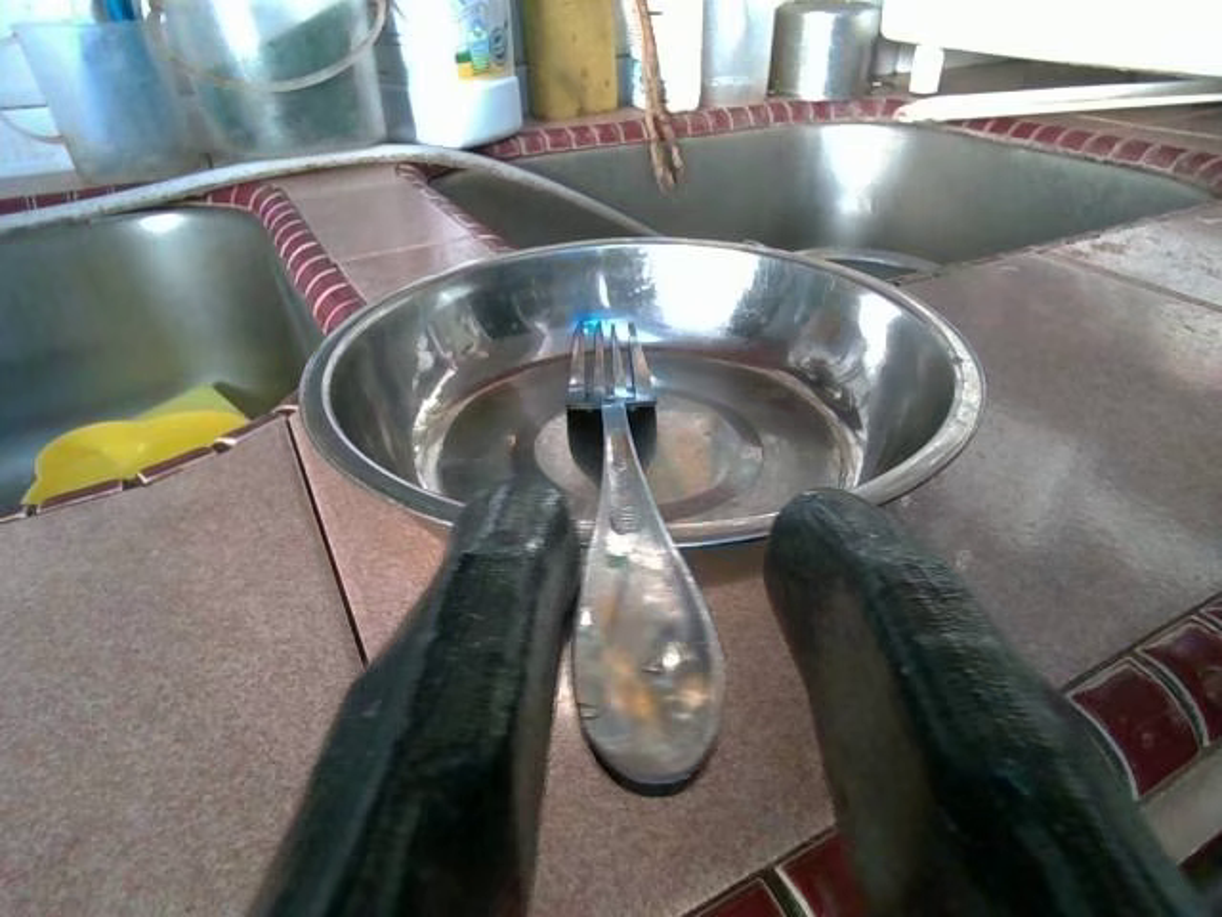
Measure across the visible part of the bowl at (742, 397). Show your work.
Actual size ≈ 14.0 cm
Endpoints: (312, 360), (978, 418)
Apparent size = √((978 - 312)² + (418 - 360)²) = 669 px
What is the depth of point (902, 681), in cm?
6.5
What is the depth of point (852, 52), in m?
0.614
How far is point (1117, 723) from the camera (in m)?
0.124
